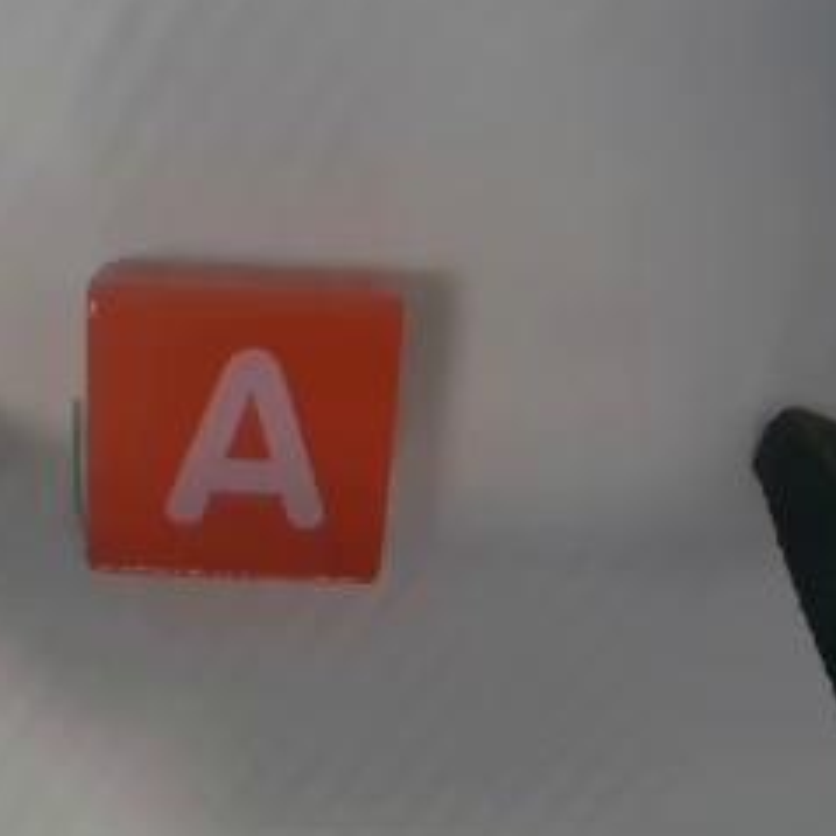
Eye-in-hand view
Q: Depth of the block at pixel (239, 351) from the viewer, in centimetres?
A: 10.7
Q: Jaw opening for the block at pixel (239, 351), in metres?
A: 0.030
